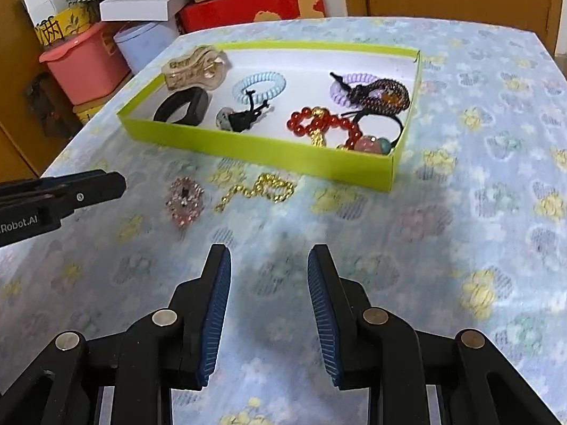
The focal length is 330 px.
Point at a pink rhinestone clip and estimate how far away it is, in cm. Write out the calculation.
Location: (186, 199)
Edge pixels: (170, 215), (200, 185)
Size in the image = sqrt((200 - 170)**2 + (215 - 185)**2) = 42 px
Physical size ~ 3.3 cm
Distance = focal length * physical size / size in the image = 330 * 3.3 / 42 = 25.9 cm
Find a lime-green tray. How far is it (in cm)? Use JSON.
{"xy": [269, 142], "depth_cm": 22.8}
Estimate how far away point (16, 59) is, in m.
0.702
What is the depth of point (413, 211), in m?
0.193
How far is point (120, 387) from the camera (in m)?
0.049
